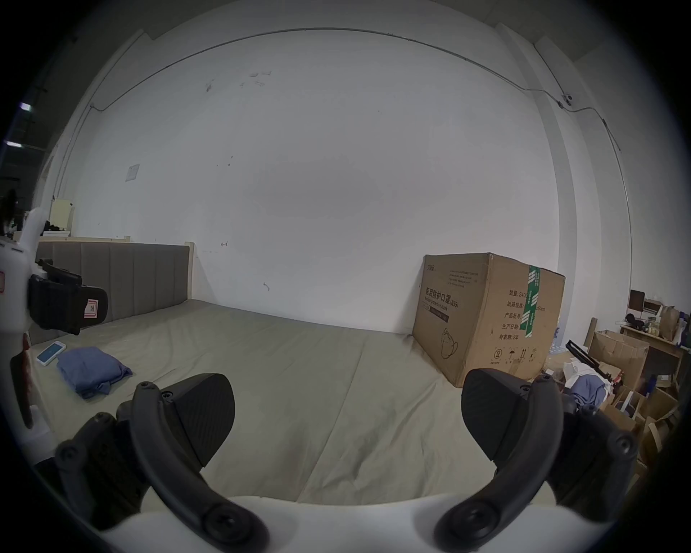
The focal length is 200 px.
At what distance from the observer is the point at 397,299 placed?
3.950 feet

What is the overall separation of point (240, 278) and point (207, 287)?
28.0cm

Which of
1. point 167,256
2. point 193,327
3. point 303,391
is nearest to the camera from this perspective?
point 303,391

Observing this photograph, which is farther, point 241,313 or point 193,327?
point 241,313

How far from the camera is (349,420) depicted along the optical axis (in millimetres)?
425

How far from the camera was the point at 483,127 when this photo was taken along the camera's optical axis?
1.078 metres

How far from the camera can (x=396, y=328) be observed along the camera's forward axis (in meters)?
1.218

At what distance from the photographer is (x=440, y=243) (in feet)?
3.851

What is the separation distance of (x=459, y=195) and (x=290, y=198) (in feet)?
3.560

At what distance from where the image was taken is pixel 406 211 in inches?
45.56

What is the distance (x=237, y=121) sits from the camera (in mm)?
1091

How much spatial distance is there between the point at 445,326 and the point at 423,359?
0.590ft

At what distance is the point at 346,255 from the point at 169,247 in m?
1.086

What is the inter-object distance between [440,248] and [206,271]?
5.038 feet

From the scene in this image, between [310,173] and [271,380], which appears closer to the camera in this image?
[271,380]

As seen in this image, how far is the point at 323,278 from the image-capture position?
119.0 centimetres

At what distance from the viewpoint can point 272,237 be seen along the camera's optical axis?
3.835ft

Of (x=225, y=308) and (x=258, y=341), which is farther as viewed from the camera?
(x=225, y=308)

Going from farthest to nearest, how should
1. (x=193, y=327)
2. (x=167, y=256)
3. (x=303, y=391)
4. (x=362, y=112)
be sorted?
1. (x=362, y=112)
2. (x=167, y=256)
3. (x=193, y=327)
4. (x=303, y=391)

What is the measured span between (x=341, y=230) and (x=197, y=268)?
1020mm

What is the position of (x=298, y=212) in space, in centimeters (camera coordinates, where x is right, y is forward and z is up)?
(-27.4, 115.7, 38.2)

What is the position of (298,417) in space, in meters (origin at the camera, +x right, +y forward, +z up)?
(-0.112, 0.409, -0.336)

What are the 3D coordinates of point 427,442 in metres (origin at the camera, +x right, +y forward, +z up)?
(0.193, 0.352, -0.389)
